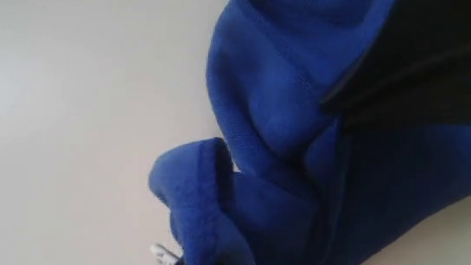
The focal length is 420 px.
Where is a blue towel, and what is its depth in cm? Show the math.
Position in the image: (348, 211)
Endpoints: (224, 9), (359, 262)
Span in the image = √((359 - 224)² + (262 - 9)²) = 287 px
True span ≈ 16.3 cm
Depth = focal length × true span / span in the image = 420 × 16.3 / 287 = 23.9 cm
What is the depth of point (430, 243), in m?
0.234
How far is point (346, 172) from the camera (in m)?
0.226
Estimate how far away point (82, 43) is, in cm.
28.9
